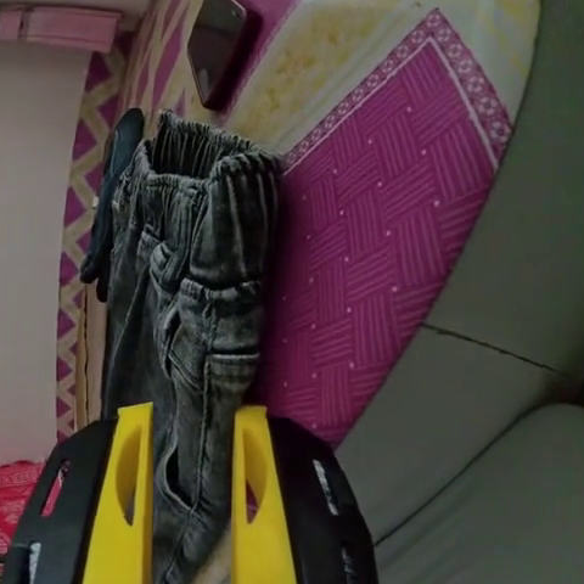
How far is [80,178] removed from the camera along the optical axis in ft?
6.727

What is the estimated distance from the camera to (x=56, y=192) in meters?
2.008

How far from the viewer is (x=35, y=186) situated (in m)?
1.916

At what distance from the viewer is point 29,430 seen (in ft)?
8.331

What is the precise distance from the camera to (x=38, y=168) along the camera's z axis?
1880 millimetres

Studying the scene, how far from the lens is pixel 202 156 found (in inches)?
13.32

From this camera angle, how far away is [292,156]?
27.0cm

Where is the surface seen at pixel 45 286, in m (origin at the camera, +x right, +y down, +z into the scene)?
(-1.806, -0.158, 2.204)

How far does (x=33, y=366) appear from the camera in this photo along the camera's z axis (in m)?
2.364

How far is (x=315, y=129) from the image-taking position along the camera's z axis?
253 mm
